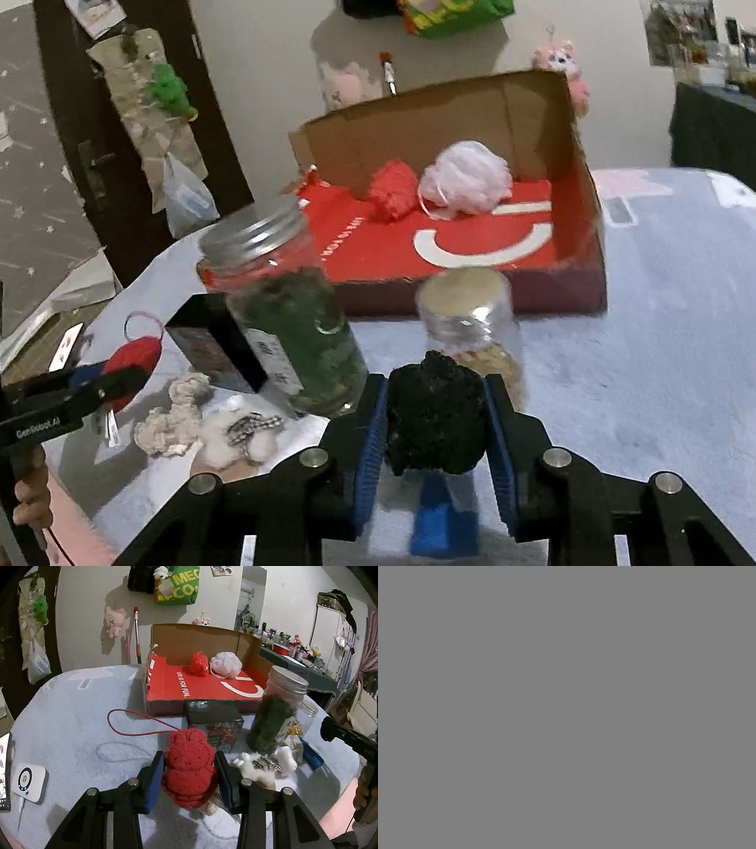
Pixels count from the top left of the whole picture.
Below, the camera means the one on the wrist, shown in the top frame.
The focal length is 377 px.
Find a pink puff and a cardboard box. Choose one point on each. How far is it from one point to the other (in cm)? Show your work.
Pink puff: at (469, 177), depth ≈ 37.4 cm
Cardboard box: at (496, 116), depth ≈ 40.6 cm
Gap in the image plane ≈ 9.6 cm
Depth gap = 40.6 − 37.4 = 3.2 cm
Distance = √(gap in the image plane² + depth gap²) = √(9.6² + 3.2²) = 10.1 cm
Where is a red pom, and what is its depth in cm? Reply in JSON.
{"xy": [396, 189], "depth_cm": 41.4}
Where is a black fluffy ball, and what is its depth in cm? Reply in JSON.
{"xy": [435, 419], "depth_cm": 10.1}
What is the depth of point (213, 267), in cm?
15.6
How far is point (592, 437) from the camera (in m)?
0.16
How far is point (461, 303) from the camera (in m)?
0.15
